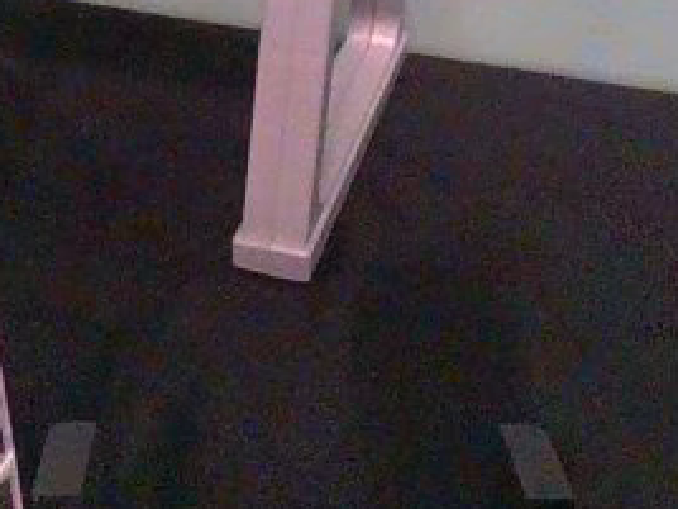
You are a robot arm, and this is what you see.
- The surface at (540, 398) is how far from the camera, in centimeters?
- ~28 cm
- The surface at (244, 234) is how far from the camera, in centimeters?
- ~31 cm
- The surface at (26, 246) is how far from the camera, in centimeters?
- ~32 cm
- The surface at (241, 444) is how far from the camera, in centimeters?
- ~26 cm
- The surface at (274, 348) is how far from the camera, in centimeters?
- ~29 cm
